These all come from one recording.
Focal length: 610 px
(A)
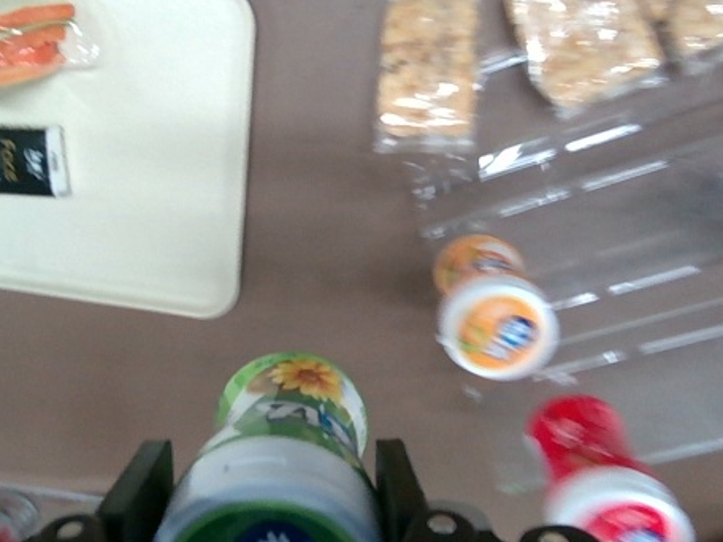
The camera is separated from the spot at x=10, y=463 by 23.4 inches.
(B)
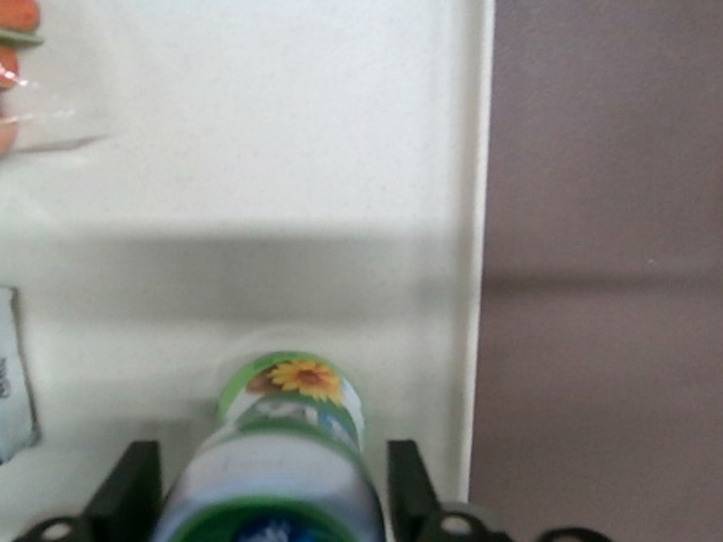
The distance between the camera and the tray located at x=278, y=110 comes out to 7.5 inches.
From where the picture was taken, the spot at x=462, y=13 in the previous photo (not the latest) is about 15.6 inches away.
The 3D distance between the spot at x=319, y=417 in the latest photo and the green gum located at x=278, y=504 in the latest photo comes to 1.6 inches.
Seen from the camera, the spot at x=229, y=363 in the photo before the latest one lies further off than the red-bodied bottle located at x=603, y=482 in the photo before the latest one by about 9.7 inches.
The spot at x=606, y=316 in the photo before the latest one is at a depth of 19.6 inches.
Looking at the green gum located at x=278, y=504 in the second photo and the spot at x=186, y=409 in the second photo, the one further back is the spot at x=186, y=409 in the second photo.
